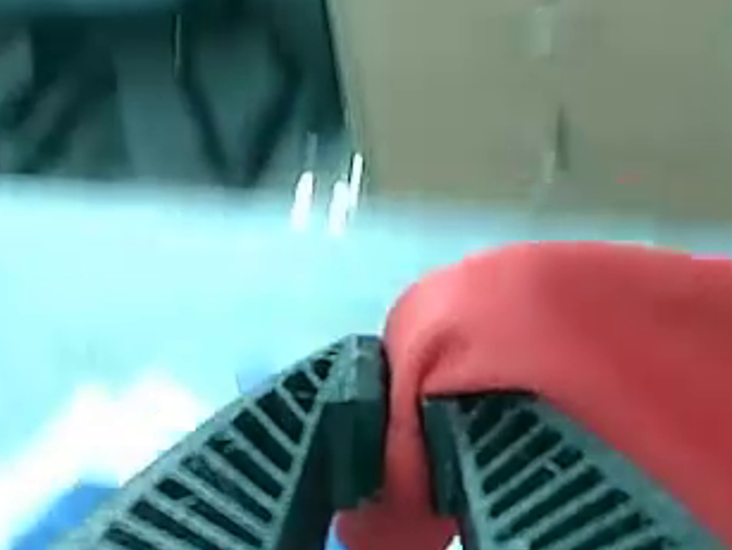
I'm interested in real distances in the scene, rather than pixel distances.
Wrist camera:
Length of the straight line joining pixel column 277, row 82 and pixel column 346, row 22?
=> About 579 mm.
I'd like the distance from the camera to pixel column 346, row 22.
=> About 1206 mm.
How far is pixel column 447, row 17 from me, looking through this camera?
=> About 1179 mm.
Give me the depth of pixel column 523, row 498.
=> About 101 mm.
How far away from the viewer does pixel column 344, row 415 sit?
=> About 119 mm.
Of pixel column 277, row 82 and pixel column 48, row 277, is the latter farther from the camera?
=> No.
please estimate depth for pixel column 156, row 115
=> About 1825 mm.
